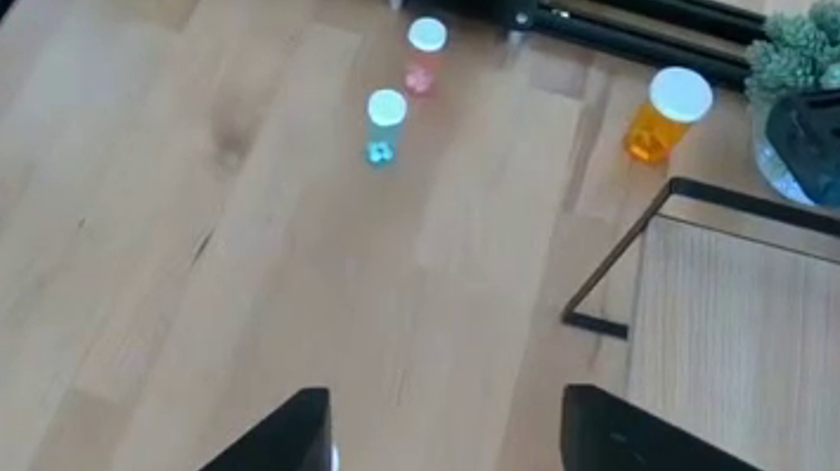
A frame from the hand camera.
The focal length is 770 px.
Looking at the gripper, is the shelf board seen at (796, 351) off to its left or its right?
Right.
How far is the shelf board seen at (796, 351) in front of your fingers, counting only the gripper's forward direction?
258 mm.
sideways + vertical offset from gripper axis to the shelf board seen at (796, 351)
Right by 203 mm / down by 104 mm.
